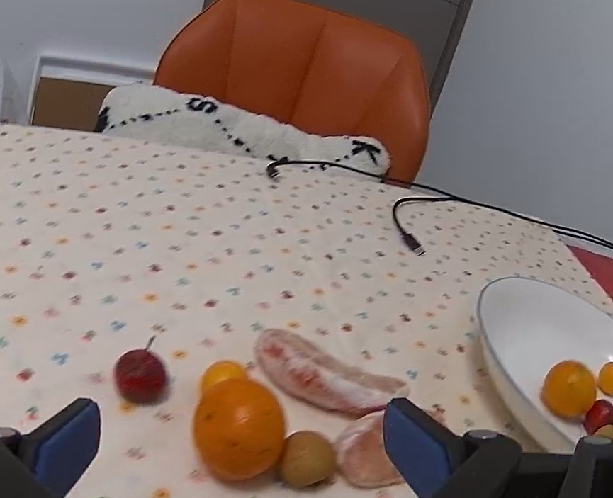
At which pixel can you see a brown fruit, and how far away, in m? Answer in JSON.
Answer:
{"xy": [307, 459], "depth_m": 0.214}

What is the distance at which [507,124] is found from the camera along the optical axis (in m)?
1.462

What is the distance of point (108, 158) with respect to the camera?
450 millimetres

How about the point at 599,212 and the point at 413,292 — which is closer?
the point at 413,292

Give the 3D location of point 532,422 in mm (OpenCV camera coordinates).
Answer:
(130, 95, 269)

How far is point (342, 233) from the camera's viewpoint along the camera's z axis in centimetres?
45.5

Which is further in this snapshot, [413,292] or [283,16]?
[283,16]

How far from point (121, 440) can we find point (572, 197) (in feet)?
4.148

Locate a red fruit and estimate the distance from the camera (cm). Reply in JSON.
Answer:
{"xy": [600, 415], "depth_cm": 29.5}

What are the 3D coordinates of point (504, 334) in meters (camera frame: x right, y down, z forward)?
(0.145, 0.060, 0.362)

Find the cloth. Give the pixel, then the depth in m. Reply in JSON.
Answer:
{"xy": [36, 248], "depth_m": 0.305}

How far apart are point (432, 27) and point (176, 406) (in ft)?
5.814

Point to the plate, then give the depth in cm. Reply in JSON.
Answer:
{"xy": [519, 319], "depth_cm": 38.2}

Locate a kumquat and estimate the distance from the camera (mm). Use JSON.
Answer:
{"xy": [611, 377], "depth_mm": 351}

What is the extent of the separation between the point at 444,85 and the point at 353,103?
1.050m

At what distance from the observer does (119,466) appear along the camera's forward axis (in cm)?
19.9

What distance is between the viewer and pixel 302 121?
3.043 ft

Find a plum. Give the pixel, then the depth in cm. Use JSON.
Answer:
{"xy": [139, 375], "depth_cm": 22.7}

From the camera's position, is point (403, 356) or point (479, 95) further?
point (479, 95)

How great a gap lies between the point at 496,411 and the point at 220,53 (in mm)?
754

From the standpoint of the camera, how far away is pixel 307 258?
40.0 cm

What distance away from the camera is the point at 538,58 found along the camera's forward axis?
1351mm

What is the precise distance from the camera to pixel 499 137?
1.497 metres
